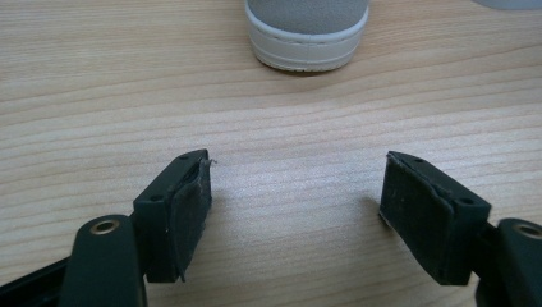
> How distant is the surface at (289, 165) from the surface at (505, 141) (centimetres)? Return JSON.
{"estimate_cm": 9.6}
> Which one's further back, the surface at (505, 141) or the surface at (141, 214)? Return JSON.
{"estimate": "surface at (505, 141)"}
> Range to the surface at (36, 125) (centimetres)? Return JSON.
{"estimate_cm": 12.4}
> Checking: how far is the surface at (111, 104) from my camera right now (centimetres)? Return JSON.
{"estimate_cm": 13.1}
> Does the surface at (267, 79) fall at a range of less than 8 cm from the camera? Return JSON.
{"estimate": false}
> Is the surface at (289, 165) further away from the camera than the surface at (391, 62)? Return JSON.
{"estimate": false}
> How far apart, point to point, are the surface at (36, 125) and the surface at (267, 79) (centimetres)? Return JSON.
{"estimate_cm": 10.8}
